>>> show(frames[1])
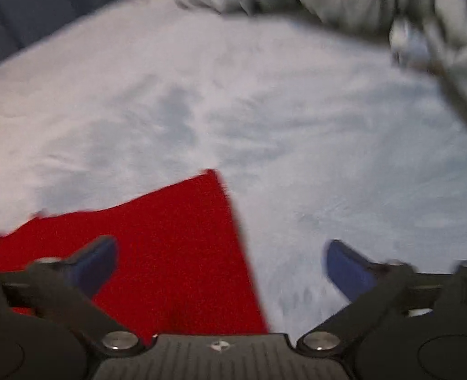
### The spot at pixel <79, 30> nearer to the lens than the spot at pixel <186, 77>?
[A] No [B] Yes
A

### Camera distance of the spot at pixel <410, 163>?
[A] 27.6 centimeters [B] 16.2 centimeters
A

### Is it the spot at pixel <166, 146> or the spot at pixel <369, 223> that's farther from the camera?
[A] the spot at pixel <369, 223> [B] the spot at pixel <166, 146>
B

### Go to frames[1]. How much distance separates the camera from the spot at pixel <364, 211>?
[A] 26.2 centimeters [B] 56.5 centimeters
A

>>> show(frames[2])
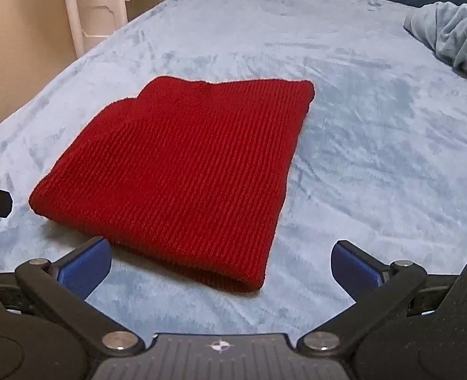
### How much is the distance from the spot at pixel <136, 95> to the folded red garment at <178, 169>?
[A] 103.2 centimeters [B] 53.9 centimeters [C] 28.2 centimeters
C

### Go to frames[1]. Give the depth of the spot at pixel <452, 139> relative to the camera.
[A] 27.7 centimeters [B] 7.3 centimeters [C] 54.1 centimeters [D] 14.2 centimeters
A

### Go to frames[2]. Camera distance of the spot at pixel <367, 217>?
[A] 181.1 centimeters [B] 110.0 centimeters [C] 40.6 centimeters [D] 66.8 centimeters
C

